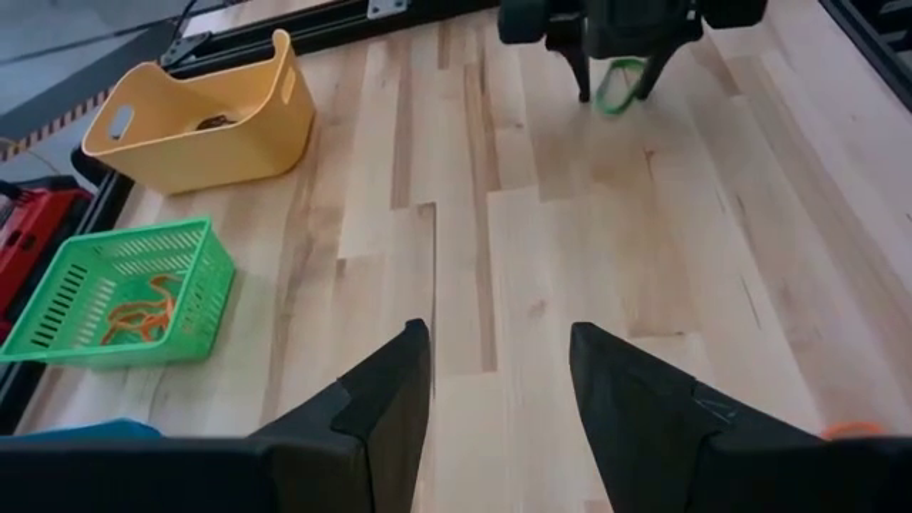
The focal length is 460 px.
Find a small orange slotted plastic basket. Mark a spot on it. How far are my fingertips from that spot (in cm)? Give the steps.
Where the fingertips would meet: at (502, 341), depth ≈ 11.0 cm
Small orange slotted plastic basket: at (178, 156), depth ≈ 42.5 cm
Ahead = object depth - fingertip depth = 42.5 - 11.0 = 31.5 cm
Right of the fingertips ≈ -27.1 cm
Down from the fingertips ≈ -11.6 cm
Total distance = √(ahead² + right² + down²) = √(31.5² + (-27.1)² + (-11.6)²) = 43.1 cm
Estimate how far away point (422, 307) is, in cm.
34.8
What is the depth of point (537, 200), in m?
0.375
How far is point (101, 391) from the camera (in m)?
0.377
